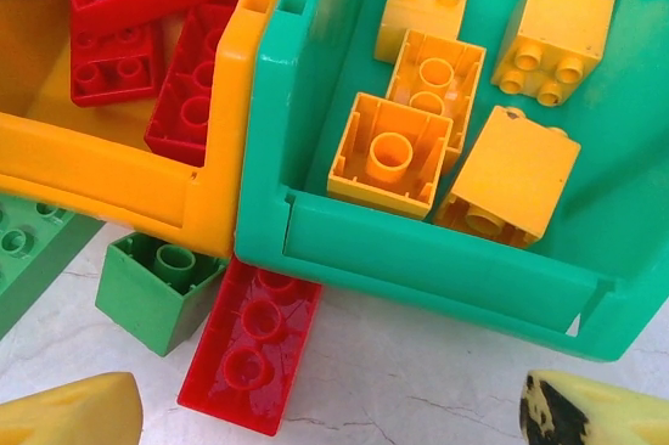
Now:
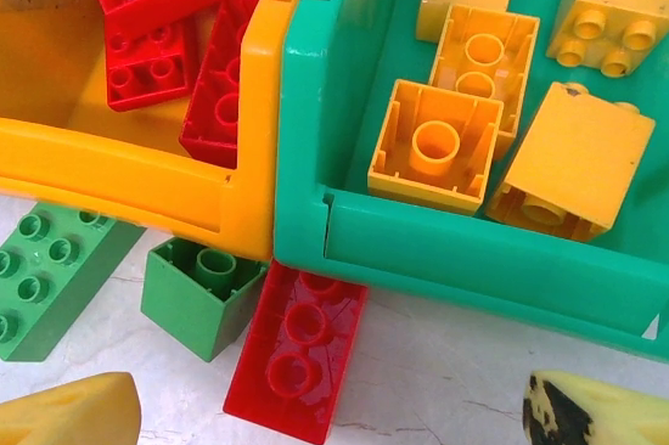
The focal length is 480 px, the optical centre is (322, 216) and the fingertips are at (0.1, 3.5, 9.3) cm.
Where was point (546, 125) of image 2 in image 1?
[489, 143]
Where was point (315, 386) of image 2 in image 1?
[268, 381]
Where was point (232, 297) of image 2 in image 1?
[191, 292]
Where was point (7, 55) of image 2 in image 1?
out of view
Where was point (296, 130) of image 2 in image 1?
[264, 132]
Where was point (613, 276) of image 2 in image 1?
[542, 278]
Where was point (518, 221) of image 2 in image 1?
[462, 229]
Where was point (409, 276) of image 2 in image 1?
[362, 275]
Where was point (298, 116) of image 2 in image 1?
[267, 118]
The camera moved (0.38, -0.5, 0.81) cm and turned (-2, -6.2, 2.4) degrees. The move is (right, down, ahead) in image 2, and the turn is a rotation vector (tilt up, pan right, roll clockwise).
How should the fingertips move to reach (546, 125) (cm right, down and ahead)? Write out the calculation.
In image 1: (489, 143)
Lens distortion: small
Corrected for the turn = (489, 143) rotated by (2, 6.2, -2.4) degrees = (547, 114)
Shift in y = 114 - 125 = -11 px
Pixels from centre = 114 - 216 = -102 px
Depth = (focal length * move down - pixels from centre * move ahead) / shift = (480 * (-0.5) - (-102) * 0.81) / (-11) = (-240 - (-82.62)) / (-11) = -157.38 / (-11) = 14.3 cm
Right of the camera = (x - centre x) * depth / focal length = (546 - 322) * 14.3 / 480 = 6.7 cm
Down from the camera = (y - centre y) * depth / focal length = (125 - 216) * 14.3 / 480 = -2.7 cm
Offset = (right, down, depth) - fingertips = (6.7, -2.7, 14.3) - (0.1, 3.5, 9.3) = (6.6, -6.2, 5.0) cm
Would closing now pinch that exact spot? no
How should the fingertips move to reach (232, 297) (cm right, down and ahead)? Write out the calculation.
In image 1: (191, 292)
Lens distortion: small
Corrected for the turn = (191, 292) rotated by (2, 6.2, -2.4) degrees = (249, 278)
Shift in y = 278 - 297 = -19 px
Pixels from centre = 278 - 216 = 62 px
Depth = (focal length * move down - pixels from centre * move ahead) / shift = (480 * (-0.5) - 62 * 0.81) / (-19) = (-240 - 50.22) / (-19) = -290.22 / (-19) = 15.3 cm
Right of the camera = (x - centre x) * depth / focal length = (232 - 322) * 15.3 / 480 = -2.9 cm
Down from the camera = (y - centre y) * depth / focal length = (297 - 216) * 15.3 / 480 = 2.6 cm
Offset = (right, down, depth) - fingertips = (-2.9, 2.6, 15.3) - (0.1, 3.5, 9.3) = (-3.0, -0.9, 6.0) cm
Would closing now pinch that exact spot? no
